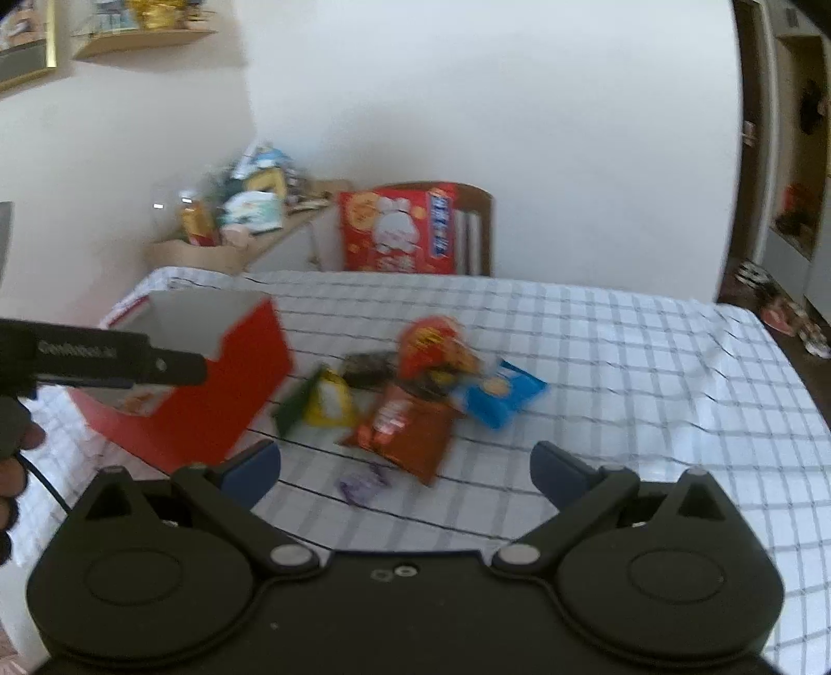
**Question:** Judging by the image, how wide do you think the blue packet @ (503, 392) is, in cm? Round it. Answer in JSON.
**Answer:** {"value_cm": 5}

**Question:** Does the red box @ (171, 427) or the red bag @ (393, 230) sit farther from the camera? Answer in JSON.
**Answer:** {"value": "red bag"}

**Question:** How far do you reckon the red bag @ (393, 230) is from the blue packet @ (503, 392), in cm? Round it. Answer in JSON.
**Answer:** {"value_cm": 85}

